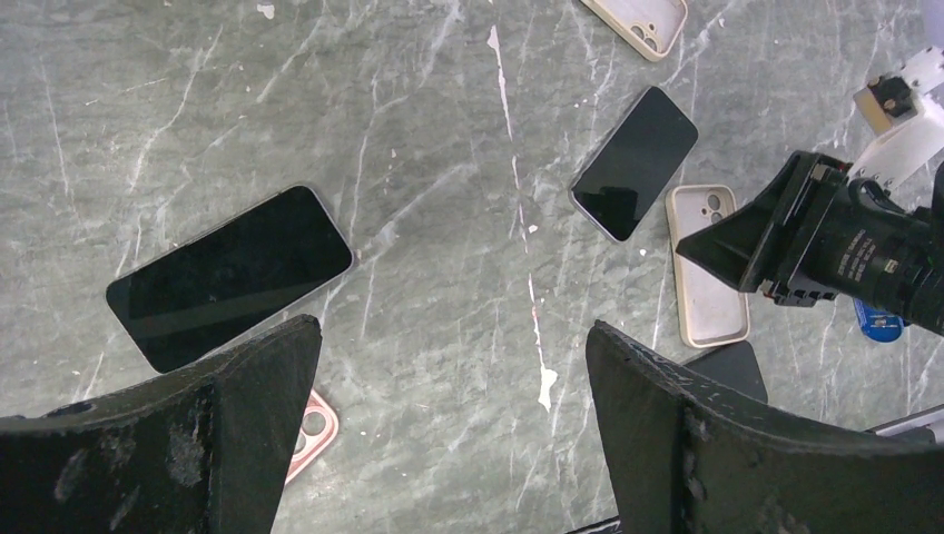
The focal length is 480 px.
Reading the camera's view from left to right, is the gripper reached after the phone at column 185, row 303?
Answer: yes
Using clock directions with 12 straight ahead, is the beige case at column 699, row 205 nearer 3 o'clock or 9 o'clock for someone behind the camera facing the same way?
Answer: 3 o'clock
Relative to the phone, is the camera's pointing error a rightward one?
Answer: yes
